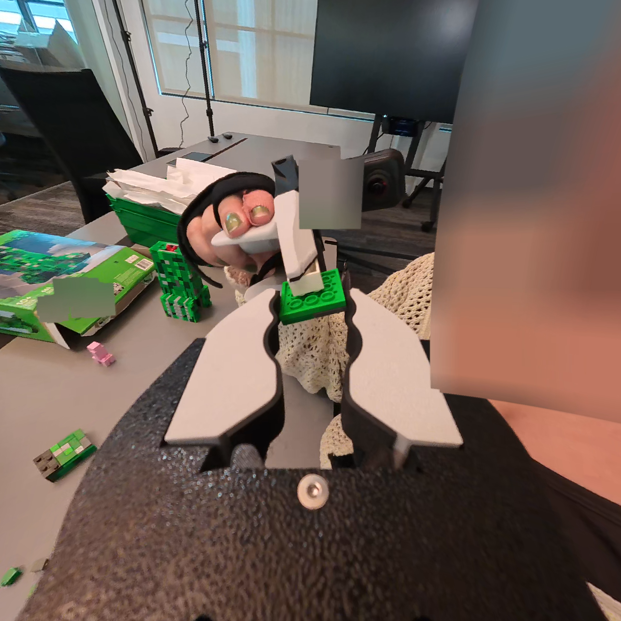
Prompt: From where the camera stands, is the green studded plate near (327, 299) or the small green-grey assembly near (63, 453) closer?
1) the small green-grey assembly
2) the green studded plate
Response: 2

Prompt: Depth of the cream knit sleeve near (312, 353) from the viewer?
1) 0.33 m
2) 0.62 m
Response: 1

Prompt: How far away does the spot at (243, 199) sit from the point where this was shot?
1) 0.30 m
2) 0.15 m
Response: 2

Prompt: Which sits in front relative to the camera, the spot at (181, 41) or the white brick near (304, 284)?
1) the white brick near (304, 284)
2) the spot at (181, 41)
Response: 1

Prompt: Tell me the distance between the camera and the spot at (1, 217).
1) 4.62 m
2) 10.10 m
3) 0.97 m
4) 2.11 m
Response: 4

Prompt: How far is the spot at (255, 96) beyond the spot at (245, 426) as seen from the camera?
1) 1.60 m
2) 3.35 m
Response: 2

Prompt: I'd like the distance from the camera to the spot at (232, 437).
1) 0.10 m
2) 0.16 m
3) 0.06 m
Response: 3

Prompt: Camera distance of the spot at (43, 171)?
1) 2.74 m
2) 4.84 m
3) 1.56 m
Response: 1

